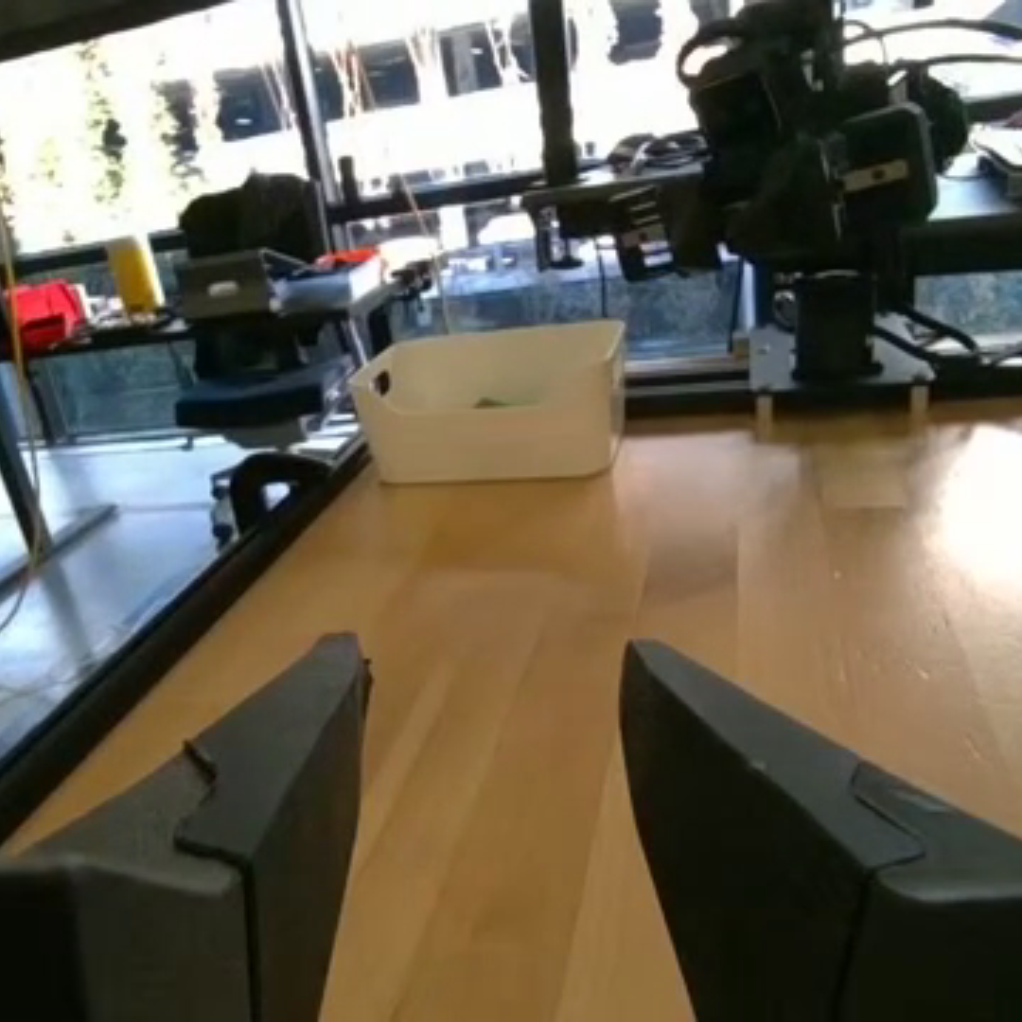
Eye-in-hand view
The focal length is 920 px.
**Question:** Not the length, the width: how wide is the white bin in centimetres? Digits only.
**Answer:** 19.6

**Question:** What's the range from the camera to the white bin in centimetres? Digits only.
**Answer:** 67.0

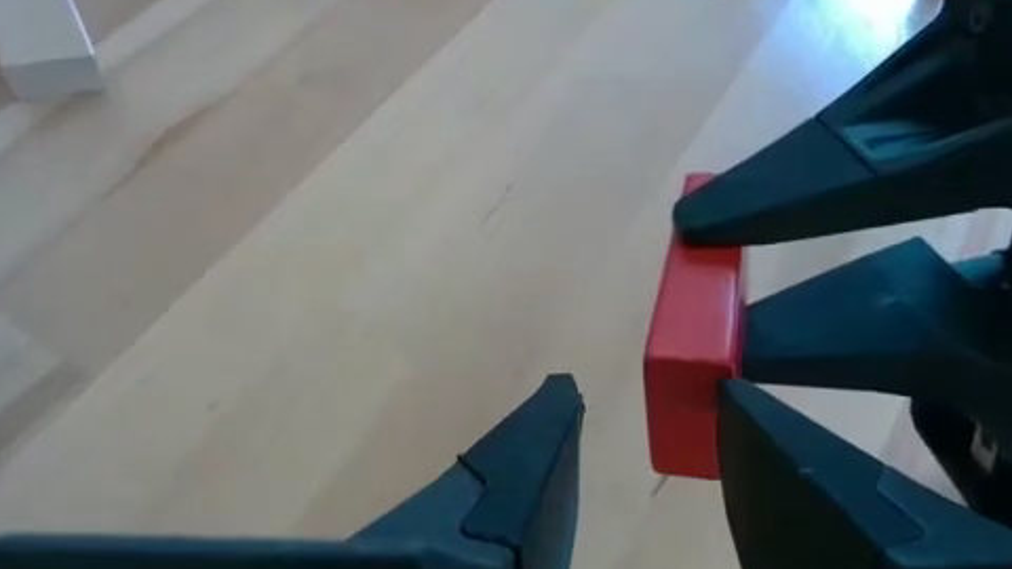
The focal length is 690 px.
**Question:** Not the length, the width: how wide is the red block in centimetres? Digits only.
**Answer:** 1.5

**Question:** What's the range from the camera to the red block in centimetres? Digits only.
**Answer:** 11.4

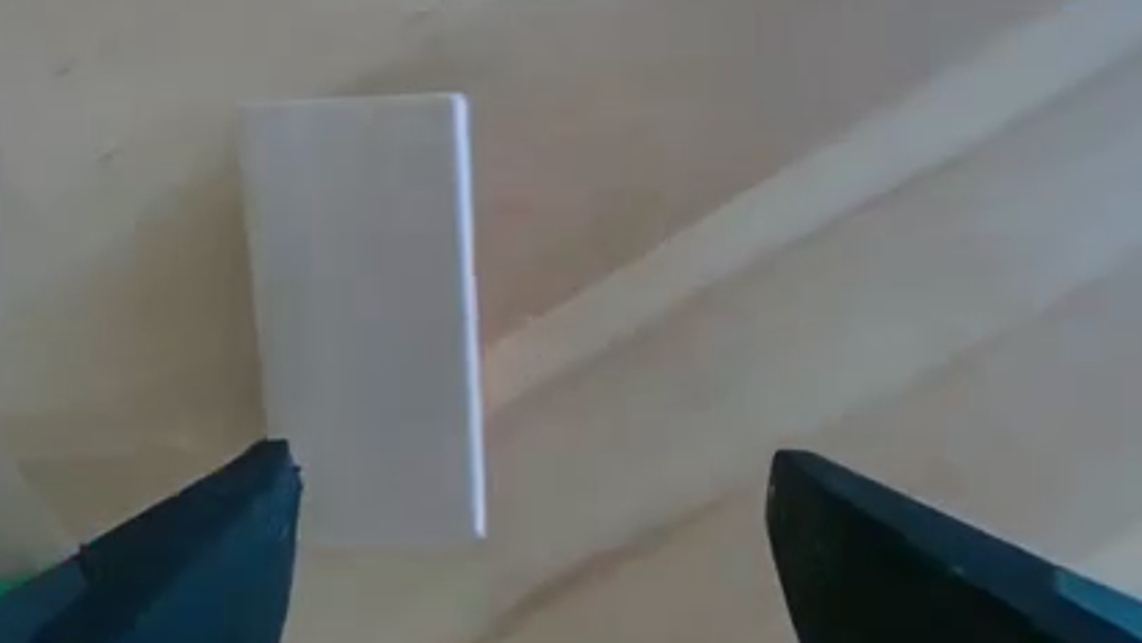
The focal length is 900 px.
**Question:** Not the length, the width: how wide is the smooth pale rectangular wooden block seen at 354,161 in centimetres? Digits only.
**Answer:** 2.9

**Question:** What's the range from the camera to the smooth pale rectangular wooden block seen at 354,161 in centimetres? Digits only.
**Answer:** 11.8

